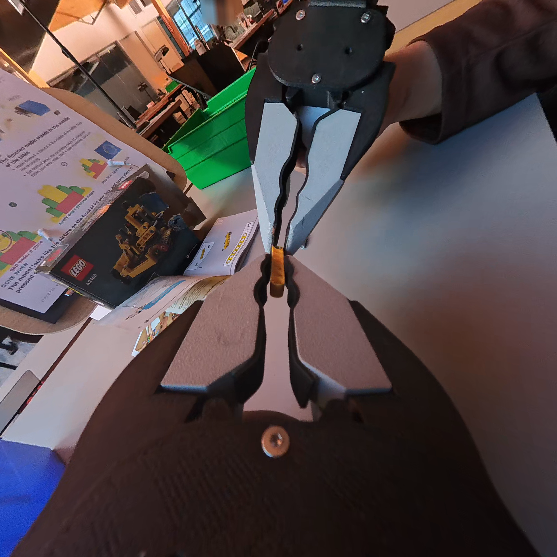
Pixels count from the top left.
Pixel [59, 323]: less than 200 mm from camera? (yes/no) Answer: No
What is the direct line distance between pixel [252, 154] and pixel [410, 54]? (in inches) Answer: 6.6 in
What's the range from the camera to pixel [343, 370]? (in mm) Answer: 69 mm
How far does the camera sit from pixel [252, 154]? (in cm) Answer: 15.7 cm
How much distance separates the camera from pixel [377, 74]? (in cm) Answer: 14.0 cm
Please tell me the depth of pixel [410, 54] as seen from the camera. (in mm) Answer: 195 mm
